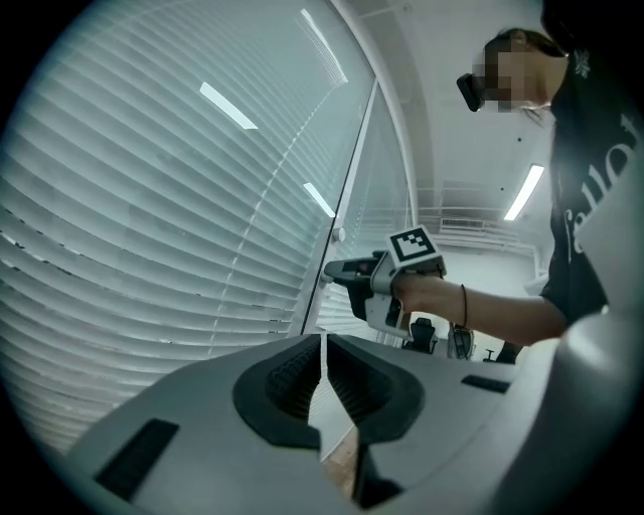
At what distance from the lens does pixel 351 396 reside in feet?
0.230

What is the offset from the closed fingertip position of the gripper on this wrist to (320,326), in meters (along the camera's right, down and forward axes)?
(-0.013, 0.116, 0.241)

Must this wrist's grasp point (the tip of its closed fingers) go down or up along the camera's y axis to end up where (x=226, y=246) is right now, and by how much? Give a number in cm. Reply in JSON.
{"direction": "up", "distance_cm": 6.7}

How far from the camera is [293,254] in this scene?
27.5cm

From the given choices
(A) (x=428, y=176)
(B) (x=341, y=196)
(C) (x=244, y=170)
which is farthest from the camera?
(A) (x=428, y=176)

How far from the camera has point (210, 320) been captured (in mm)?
163

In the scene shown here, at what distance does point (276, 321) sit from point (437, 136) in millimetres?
3269

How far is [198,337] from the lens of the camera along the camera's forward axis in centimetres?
14.8

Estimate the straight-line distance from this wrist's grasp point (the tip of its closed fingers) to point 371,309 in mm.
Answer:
105

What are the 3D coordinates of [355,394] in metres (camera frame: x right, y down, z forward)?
(0.019, 0.077, 0.067)

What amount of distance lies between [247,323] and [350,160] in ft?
1.606

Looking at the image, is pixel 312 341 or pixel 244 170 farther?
pixel 244 170

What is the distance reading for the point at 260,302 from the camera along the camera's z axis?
8.83 inches

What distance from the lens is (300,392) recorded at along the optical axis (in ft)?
0.241

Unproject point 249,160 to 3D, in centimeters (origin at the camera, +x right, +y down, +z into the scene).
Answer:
(-10.7, -14.1, 18.7)

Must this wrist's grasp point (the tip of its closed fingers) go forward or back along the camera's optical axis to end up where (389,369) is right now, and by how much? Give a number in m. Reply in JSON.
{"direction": "back", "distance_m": 0.057}

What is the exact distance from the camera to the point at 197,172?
0.135 m

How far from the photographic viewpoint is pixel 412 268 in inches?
7.20

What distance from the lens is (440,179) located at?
2439mm

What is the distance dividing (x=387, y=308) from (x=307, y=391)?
14.1cm

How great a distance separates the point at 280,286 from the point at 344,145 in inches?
16.71

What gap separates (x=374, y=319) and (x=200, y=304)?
8.75 inches

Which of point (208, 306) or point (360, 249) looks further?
point (360, 249)

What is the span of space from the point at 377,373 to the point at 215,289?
197 millimetres

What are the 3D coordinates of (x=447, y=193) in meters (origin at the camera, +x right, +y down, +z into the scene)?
(2.731, -1.394, 2.632)

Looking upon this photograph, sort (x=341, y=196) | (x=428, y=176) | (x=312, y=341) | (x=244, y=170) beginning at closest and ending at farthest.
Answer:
(x=312, y=341), (x=244, y=170), (x=341, y=196), (x=428, y=176)

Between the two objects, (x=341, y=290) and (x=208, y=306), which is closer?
(x=208, y=306)
